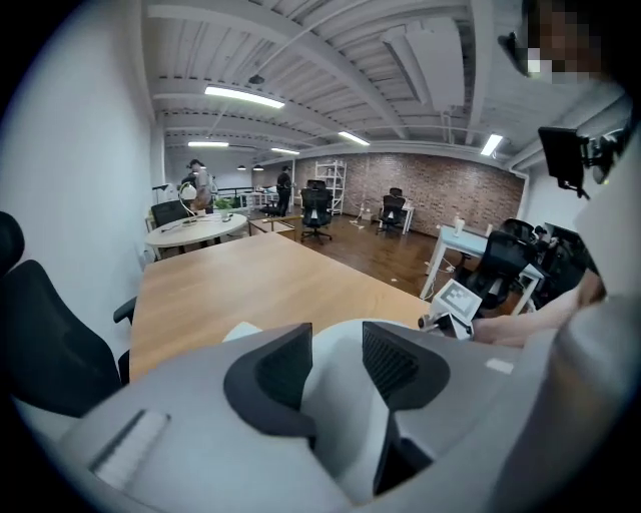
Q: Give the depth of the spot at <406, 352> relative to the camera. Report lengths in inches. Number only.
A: 2.5
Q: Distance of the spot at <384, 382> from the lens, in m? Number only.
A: 0.078
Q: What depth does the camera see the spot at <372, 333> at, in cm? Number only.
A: 9.1
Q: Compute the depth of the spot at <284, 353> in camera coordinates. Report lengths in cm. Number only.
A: 7.2
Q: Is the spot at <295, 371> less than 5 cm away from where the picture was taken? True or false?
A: false
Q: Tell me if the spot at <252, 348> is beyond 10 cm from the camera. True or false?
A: false
